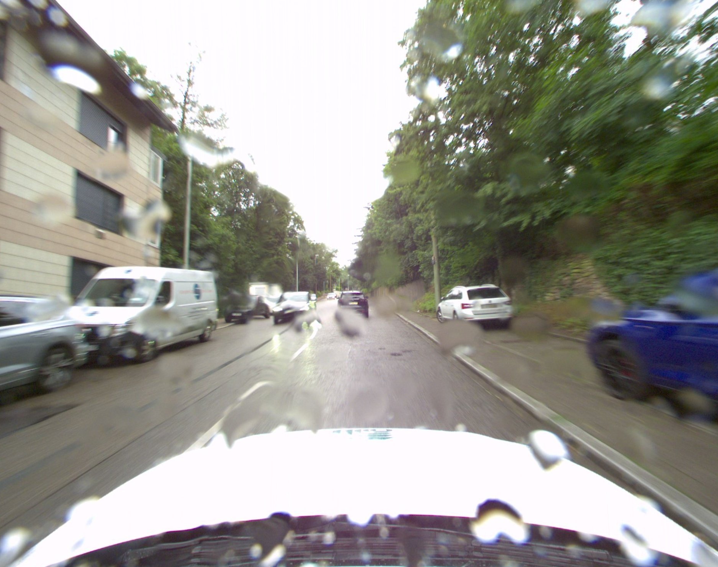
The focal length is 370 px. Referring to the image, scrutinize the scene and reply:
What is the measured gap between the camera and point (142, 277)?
32.0 ft

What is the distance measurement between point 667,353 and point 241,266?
27491 millimetres

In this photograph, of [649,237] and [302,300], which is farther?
[302,300]

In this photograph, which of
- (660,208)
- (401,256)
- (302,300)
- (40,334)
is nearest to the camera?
(40,334)

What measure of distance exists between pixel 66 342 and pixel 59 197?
635cm

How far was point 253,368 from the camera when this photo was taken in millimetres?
7801

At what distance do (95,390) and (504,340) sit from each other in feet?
29.4

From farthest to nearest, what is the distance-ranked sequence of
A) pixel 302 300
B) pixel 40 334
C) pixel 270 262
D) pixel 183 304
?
pixel 270 262
pixel 302 300
pixel 183 304
pixel 40 334

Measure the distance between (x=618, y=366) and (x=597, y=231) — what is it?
6.90m

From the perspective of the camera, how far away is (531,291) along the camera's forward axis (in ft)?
49.0

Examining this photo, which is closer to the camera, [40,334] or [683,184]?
[40,334]

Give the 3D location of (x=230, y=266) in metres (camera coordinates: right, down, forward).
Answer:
(-8.22, -1.09, 23.58)

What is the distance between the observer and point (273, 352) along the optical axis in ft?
31.9

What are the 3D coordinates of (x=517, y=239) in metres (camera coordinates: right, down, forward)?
(6.57, -1.78, 15.54)

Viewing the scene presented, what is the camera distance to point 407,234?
111 feet

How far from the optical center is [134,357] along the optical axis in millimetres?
8675

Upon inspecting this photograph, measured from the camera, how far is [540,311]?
12.0 metres

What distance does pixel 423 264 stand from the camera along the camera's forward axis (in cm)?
2804

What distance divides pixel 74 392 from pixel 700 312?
28.8 ft

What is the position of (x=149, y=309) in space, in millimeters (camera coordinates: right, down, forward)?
(-5200, 640, 9177)

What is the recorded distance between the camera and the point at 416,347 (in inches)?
398

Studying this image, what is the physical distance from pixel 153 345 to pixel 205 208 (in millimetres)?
14220
